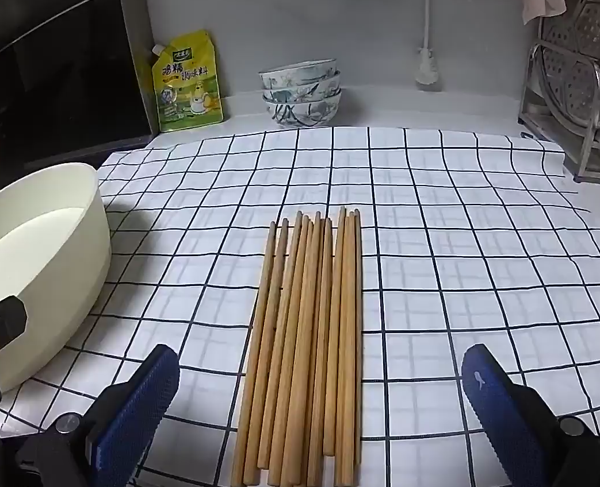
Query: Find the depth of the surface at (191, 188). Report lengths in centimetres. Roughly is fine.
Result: 42 centimetres or so.
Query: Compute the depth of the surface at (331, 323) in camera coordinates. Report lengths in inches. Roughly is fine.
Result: 9 inches, roughly.
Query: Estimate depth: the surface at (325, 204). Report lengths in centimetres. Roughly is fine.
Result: Depth: 36 centimetres.
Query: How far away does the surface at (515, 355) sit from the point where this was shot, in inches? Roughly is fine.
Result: The camera is 8 inches from the surface at (515, 355).
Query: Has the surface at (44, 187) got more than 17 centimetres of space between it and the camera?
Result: Yes
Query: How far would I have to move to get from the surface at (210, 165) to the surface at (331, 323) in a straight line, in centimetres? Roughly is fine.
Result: Somewhere around 30 centimetres.
